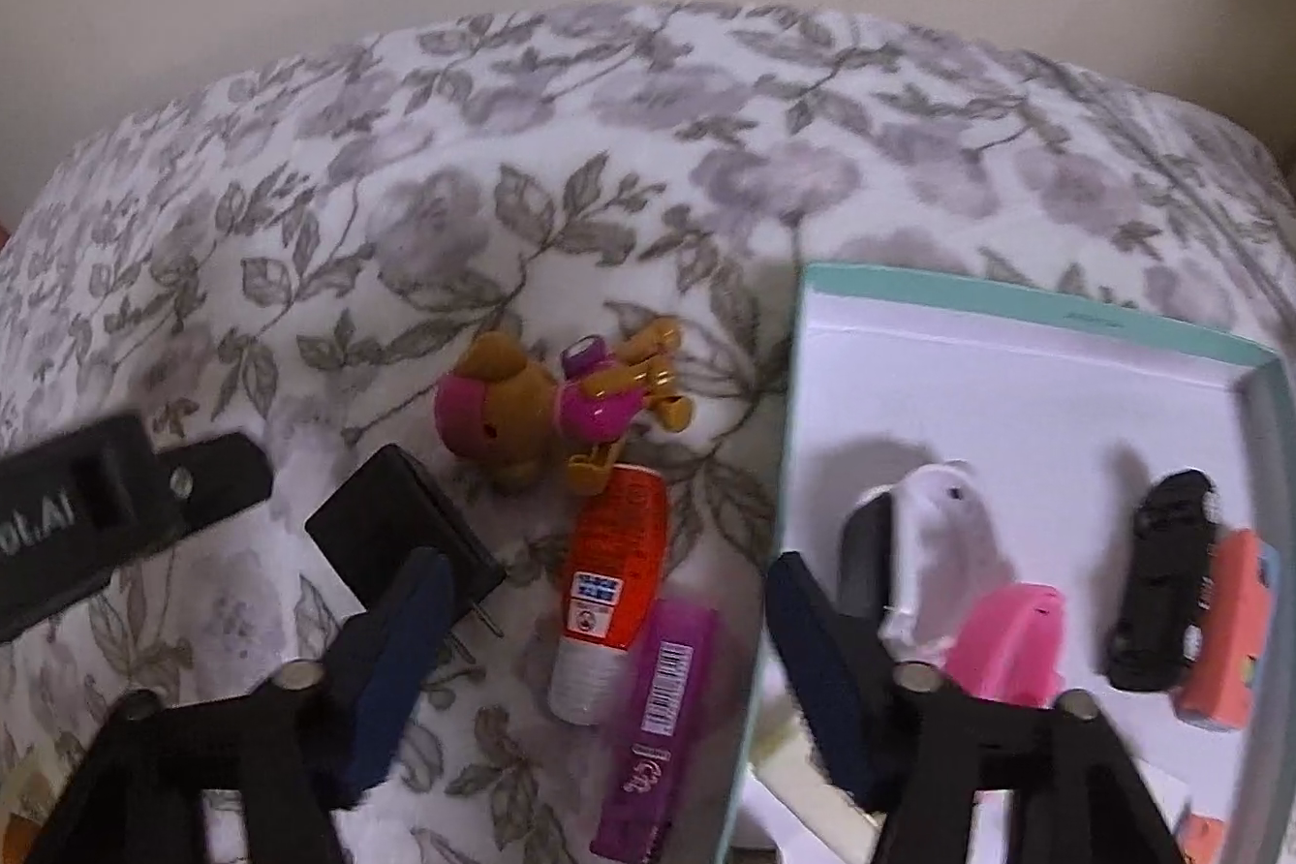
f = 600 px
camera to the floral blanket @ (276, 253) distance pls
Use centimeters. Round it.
28 cm
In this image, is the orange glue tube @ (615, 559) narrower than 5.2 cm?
yes
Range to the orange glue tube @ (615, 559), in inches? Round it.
6 in
